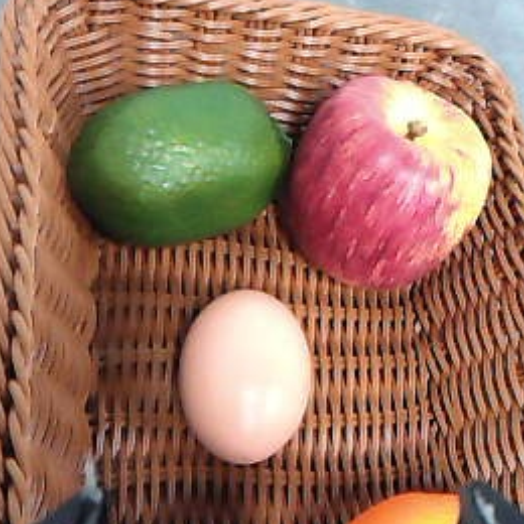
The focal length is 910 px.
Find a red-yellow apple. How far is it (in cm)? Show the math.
Position in the image: (387, 178)
Edge pixels: (338, 278), (431, 92)
Apparent span = √((431 - 338)² + (278 - 92)²) = 208 px
Physical span ≈ 7.6 cm
Depth = focal length · physical span / apparent span = 910 · 7.6 / 208 = 33.2 cm
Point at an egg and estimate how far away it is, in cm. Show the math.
Position in the image: (242, 377)
Edge pixels: (245, 291), (245, 464)
Apparent span = 464 - 291 = 173 px
Physical span ≈ 5.8 cm
Depth = focal length · physical span / apparent span = 910 · 5.8 / 173 = 30.5 cm
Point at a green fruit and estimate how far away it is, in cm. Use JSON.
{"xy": [180, 164], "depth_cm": 30.3}
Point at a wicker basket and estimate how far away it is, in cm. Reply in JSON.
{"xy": [35, 275], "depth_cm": 26.8}
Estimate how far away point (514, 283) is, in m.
0.34
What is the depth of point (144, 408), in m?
0.32
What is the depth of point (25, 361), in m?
0.25
